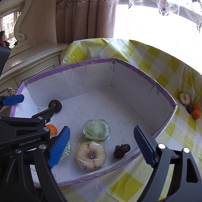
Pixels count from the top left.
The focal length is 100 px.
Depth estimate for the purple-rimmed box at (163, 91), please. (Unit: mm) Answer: 193 millimetres
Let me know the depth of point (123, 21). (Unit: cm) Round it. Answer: 42 centimetres
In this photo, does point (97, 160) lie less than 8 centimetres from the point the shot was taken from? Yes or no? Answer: no
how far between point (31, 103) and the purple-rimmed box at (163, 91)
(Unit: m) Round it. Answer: 0.36 metres
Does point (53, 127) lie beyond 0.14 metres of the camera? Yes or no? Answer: yes
